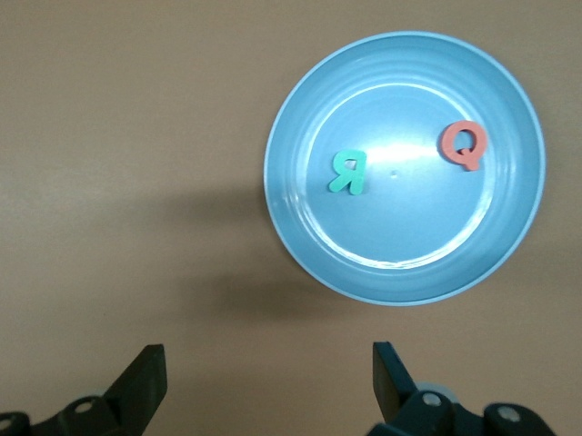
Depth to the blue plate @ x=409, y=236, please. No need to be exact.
28cm or so.
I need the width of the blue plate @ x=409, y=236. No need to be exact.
I'd put it at 20cm.
